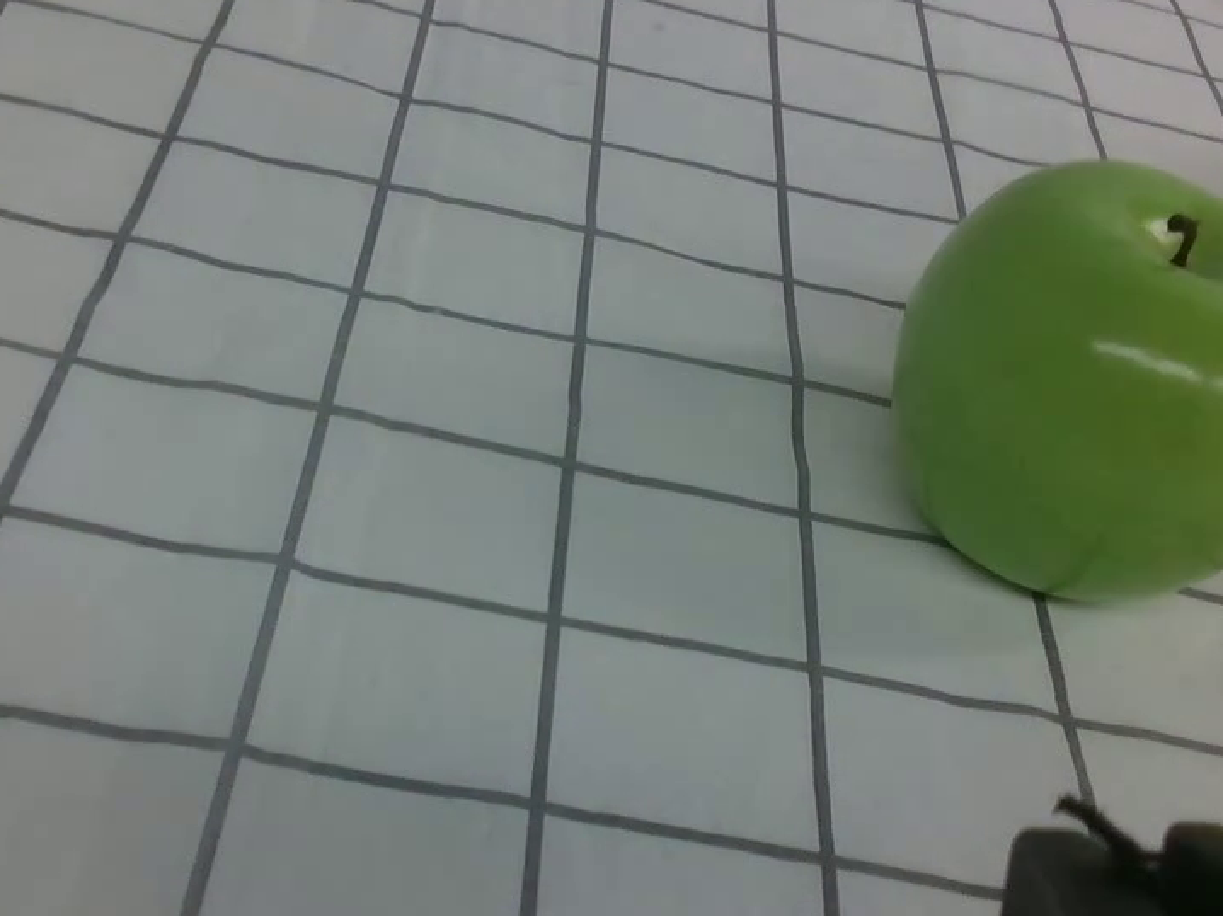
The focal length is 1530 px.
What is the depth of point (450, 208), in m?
0.350
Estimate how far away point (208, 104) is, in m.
0.357
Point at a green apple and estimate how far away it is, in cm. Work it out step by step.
Pixel: (1126, 327)
Endpoints: (1017, 582), (1211, 194)
Size in the image = √((1211 − 1017)² + (582 − 194)²) = 434 px
True size ≈ 7.8 cm
Depth = focal length × true size / size in the image = 1530 × 7.8 / 434 = 27.5 cm
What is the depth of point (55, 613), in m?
0.251
